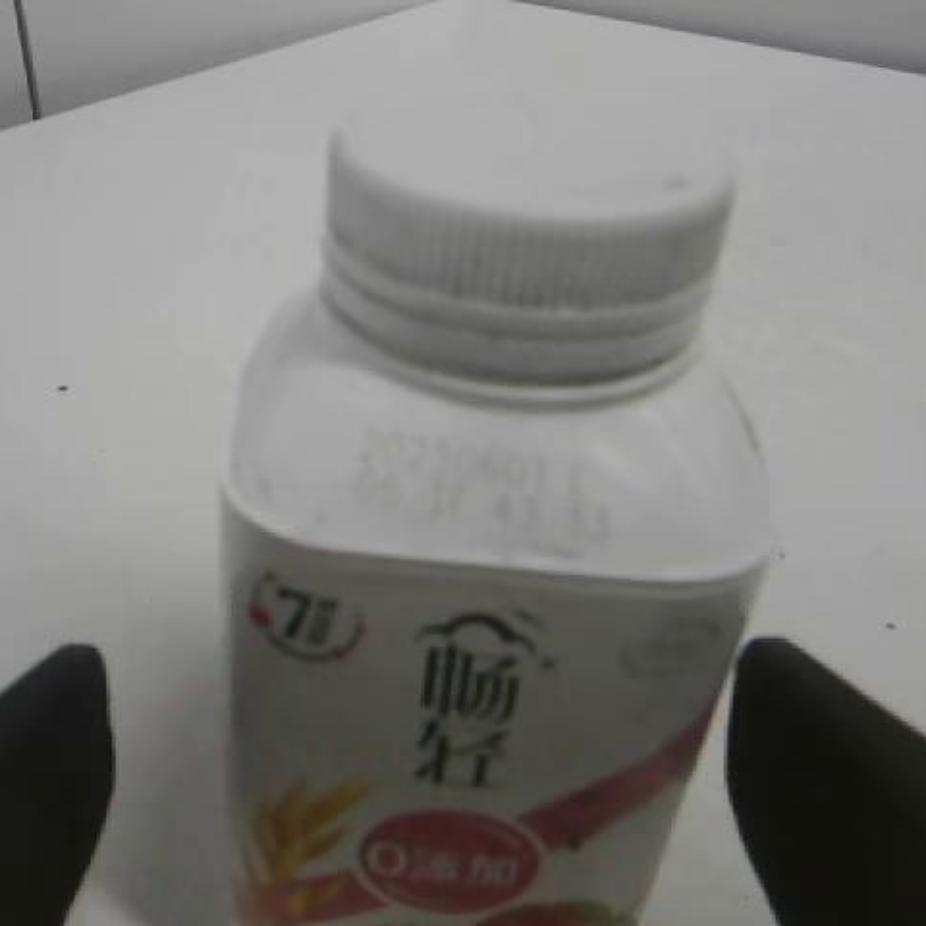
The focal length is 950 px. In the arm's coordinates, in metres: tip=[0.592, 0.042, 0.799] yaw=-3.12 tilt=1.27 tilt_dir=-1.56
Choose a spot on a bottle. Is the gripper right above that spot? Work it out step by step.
Bottle: pixel (452, 645)
Where the gripper would land: (405, 905)
Gap right in the image ≈ 0.001 m
Gap up in the image ≈ -0.015 m (measured parallel to the ground, though from here the point appears above the landing spot)
Image right, in the arm's axes = (cos(yaw), sin(yaw)) = (cos(-3.12), sin(-3.12)) = (-1.000, -0.022)
Image up, in the arm's axes = (-sin(yaw), cos(yaw)) = (0.022, -1.000)
Move = gap right × image right + gap up × image up = 0.001 × (-1.000, -0.022) + (-0.015) × (0.022, -1.000) = (-0.001, 0.015) m
Goal = tip + move = (0.592, 0.042) + (-0.001, 0.015) = (0.591, 0.057) m
Length of the move = √((-0.001)² + 0.015²) = 0.015 m
Lined up (within 0.02 m)? 0.015 < 0.02, so yes
